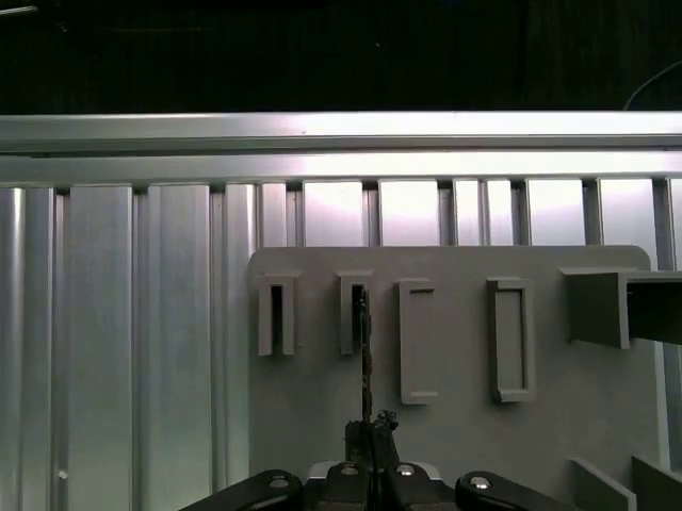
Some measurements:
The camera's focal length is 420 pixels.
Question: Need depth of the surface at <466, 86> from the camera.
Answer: Approximately 102.3 cm.

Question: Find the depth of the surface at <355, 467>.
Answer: Maybe 11.7 cm.

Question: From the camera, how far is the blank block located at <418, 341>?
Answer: Depth: 20.0 cm.

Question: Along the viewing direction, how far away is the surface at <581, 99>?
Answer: The depth is 104.6 cm.

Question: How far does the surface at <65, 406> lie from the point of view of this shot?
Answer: The camera is 20.8 cm from the surface at <65, 406>.

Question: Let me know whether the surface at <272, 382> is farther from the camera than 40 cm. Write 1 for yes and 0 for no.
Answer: 0

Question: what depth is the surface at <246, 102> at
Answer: Depth: 99.4 cm.

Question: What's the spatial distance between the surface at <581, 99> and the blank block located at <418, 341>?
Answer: 111.1 cm

